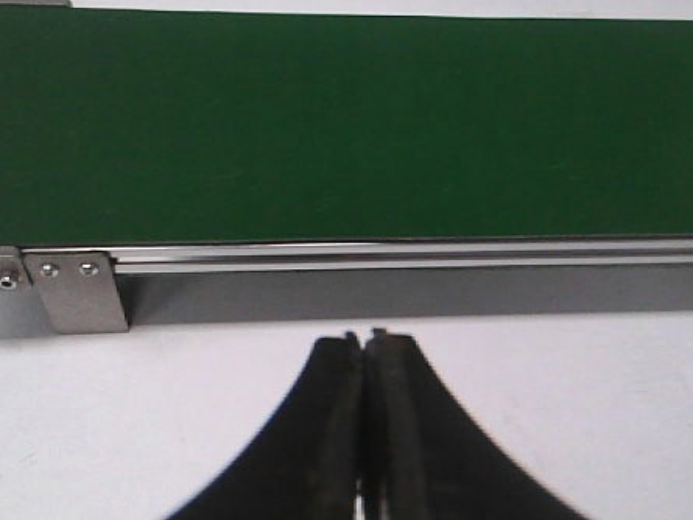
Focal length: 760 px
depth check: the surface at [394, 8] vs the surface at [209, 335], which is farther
surface at [394, 8]
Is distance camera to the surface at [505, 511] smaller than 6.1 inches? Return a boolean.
True
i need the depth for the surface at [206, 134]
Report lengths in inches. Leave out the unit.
14.0
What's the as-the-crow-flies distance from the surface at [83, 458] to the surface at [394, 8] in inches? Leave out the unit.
13.7
